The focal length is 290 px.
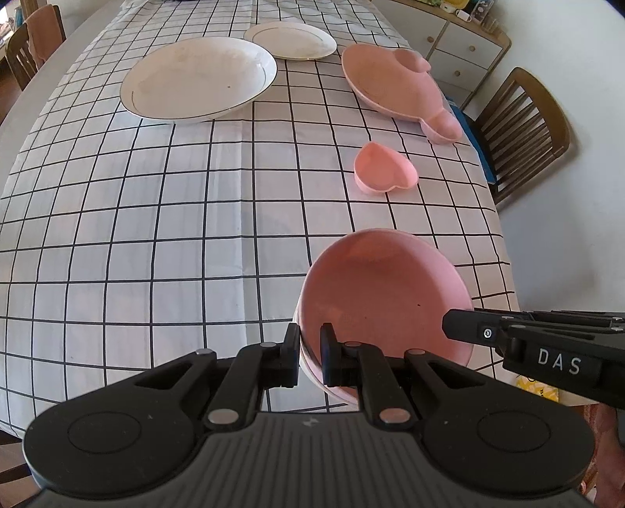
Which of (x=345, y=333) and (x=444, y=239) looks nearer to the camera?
(x=345, y=333)

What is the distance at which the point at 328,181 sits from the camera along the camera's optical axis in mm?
302

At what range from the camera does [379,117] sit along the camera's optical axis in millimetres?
361

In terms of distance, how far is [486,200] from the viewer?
0.346 m

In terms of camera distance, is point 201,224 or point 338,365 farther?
point 201,224

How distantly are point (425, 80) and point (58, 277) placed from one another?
22.43 inches

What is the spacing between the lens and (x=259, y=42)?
382 millimetres

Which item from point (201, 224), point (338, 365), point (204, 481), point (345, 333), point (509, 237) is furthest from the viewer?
point (509, 237)

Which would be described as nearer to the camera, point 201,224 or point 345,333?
point 345,333

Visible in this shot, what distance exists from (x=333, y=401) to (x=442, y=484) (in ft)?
0.666

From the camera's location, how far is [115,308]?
0.703 ft

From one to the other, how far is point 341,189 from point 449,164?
17.6 centimetres

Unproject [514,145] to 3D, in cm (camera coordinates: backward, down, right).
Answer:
(-80.1, -41.5, 74.0)

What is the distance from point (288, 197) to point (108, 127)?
25.8 centimetres

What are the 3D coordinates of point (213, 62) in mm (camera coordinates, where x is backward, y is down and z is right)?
(-332, -283, -137)

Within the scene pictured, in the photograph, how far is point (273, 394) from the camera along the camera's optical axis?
0.221 m

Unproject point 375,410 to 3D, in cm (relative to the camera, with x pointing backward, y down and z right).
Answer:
(-6.1, 3.5, 1.5)

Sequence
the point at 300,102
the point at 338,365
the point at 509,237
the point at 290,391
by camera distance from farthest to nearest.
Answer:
1. the point at 509,237
2. the point at 300,102
3. the point at 290,391
4. the point at 338,365

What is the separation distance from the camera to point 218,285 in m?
0.242

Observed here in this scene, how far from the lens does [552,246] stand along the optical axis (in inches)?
29.48

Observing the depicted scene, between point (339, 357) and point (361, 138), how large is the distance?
308 mm

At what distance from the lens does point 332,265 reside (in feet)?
0.545

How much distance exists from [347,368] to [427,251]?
11.2 cm
